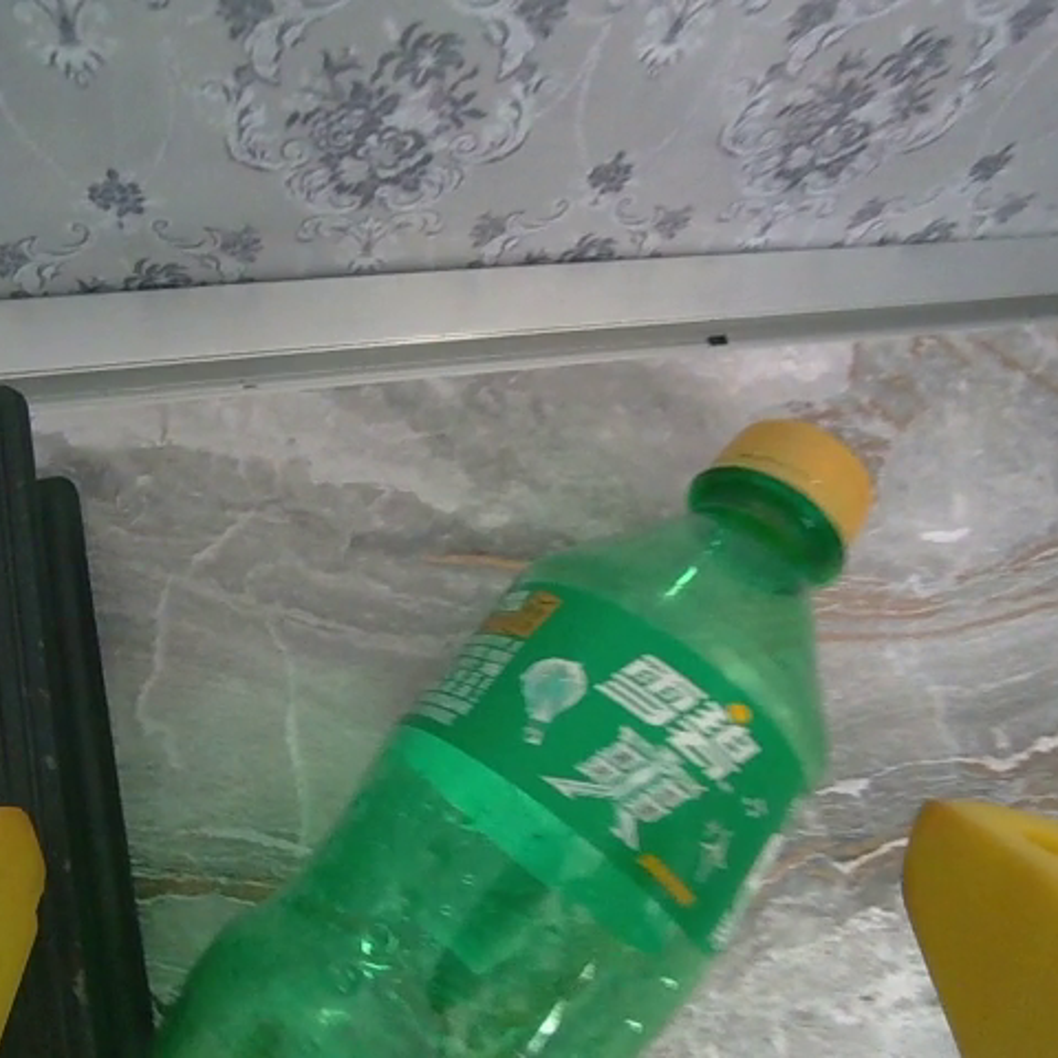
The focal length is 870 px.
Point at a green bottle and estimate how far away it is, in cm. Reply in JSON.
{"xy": [541, 865], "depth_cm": 11.3}
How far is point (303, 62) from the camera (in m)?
0.164
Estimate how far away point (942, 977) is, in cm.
8.7
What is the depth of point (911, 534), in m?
0.212
